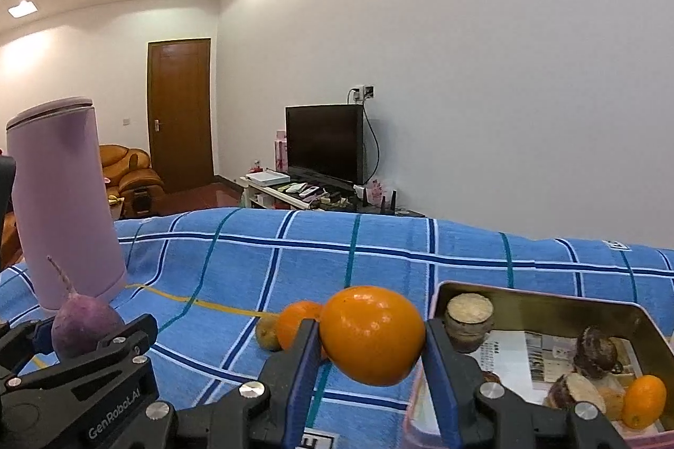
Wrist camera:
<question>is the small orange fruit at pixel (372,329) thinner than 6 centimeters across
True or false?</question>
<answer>True.</answer>
